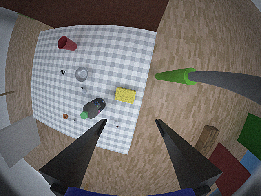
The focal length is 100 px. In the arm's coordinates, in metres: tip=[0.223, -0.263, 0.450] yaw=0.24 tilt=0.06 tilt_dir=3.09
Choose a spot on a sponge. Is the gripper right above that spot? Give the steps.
Sponge: pixel (125, 95)
Where the gripper would land: (136, 90)
Offset right in the image ~ -0.047 m
Offset up in the image ~ -0.019 m
Image right, in the arm's axes = (cos(yaw), sin(yaw)) = (cos(0.24), sin(0.24)) = (0.971, 0.238)
Image up, in the arm's axes = (-sin(yaw), cos(yaw)) = (-0.238, 0.971)
Move = offset right * image right + offset up * image up = -0.047 * (0.971, 0.238) + (-0.019) * (-0.238, 0.971) = (-0.041, -0.030) m
New position = tip + move = (0.223, -0.263) + (-0.041, -0.030) = (0.182, -0.293) m
Length of the move = sqrt((-0.041)**2 + (-0.030)**2) = 0.051 m
Lined up (within 0.02 m)? 0.051 >= 0.02, so no
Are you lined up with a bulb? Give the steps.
Bulb: pixel (116, 124)
Where the gripper would land: (136, 90)
Offset right in the image ~ -0.094 m
Offset up in the image ~ -0.173 m
Image right, in the arm's axes = (cos(yaw), sin(yaw)) = (cos(0.24), sin(0.24)) = (0.971, 0.238)
Image up, in the arm's axes = (-sin(yaw), cos(yaw)) = (-0.238, 0.971)
Move = offset right * image right + offset up * image up = -0.094 * (0.971, 0.238) + (-0.173) * (-0.238, 0.971) = (-0.050, -0.190) m
New position = tip + move = (0.223, -0.263) + (-0.050, -0.190) = (0.173, -0.453) m
Length of the move = sqrt((-0.050)**2 + (-0.190)**2) = 0.196 m
Lined up (within 0.02 m)? 0.196 >= 0.02, so no
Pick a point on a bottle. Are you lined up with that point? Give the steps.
Bottle: pixel (93, 108)
Where the gripper would land: (136, 90)
Offset right in the image ~ -0.167 m
Offset up in the image ~ -0.059 m
Image right, in the arm's axes = (cos(yaw), sin(yaw)) = (cos(0.24), sin(0.24)) = (0.971, 0.238)
Image up, in the arm's axes = (-sin(yaw), cos(yaw)) = (-0.238, 0.971)
Move = offset right * image right + offset up * image up = -0.167 * (0.971, 0.238) + (-0.059) * (-0.238, 0.971) = (-0.148, -0.097) m
New position = tip + move = (0.223, -0.263) + (-0.148, -0.097) = (0.075, -0.360) m
Length of the move = sqrt((-0.148)**2 + (-0.097)**2) = 0.177 m
Lined up (within 0.02 m)? 0.177 >= 0.02, so no
